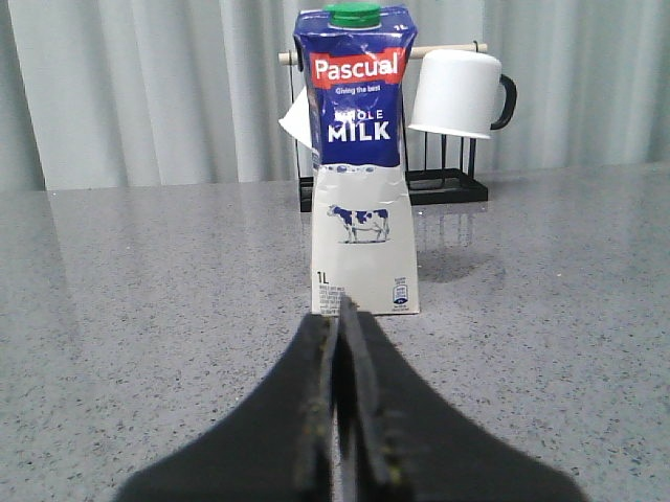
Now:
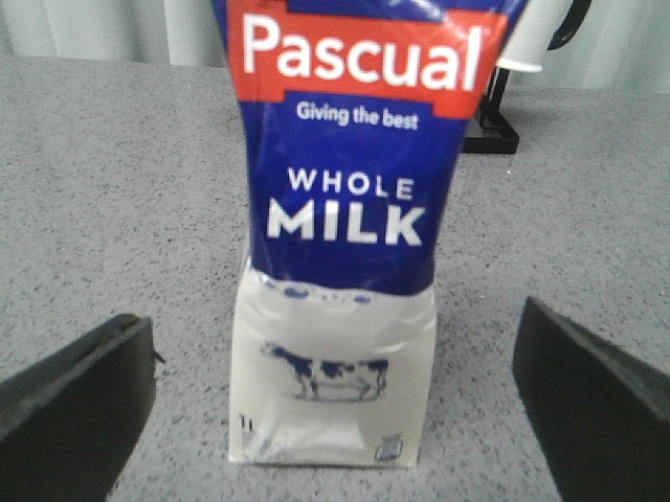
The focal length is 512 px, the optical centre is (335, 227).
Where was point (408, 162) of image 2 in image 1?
[379, 103]
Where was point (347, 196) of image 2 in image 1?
[357, 121]
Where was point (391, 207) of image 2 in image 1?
[375, 123]
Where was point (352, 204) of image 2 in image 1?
[360, 124]
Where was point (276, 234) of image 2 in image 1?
[332, 140]
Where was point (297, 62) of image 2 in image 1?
[334, 74]
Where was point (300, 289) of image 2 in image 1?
[343, 166]
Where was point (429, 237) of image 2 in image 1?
[393, 135]
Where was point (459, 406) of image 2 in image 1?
[445, 294]
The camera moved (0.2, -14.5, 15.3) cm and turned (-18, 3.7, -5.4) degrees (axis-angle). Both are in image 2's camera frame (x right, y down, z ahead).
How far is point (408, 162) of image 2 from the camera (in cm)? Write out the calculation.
Match in image 1: (379, 103)
Lens distortion: small
Without the rotation = (379, 103) rotated by (18, -3.7, 5.4) degrees = (371, -83)
Shift in y = -83 - 162 = -245 px
Pixels from centre = -83 - 227 = -310 px
Depth = (focal length * move down - pixels from centre * move ahead) / shift = (512 * (-14.5) - (-310) * 15.3) / (-245) = (-7424 - (-4743)) / (-245) = -2681 / (-245) = 10.9 cm
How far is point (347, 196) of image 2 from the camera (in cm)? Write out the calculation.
Match in image 1: (357, 121)
Lens distortion: small
Without the rotation = (357, 121) rotated by (18, -3.7, 5.4) degrees = (344, -63)
Shift in y = -63 - 196 = -259 px
Pixels from centre = -63 - 227 = -290 px
Depth = (focal length * move down - pixels from centre * move ahead) / shift = (512 * (-14.5) - (-290) * 15.3) / (-259) = (-7424 - (-4437)) / (-259) = -2987 / (-259) = 11.5 cm
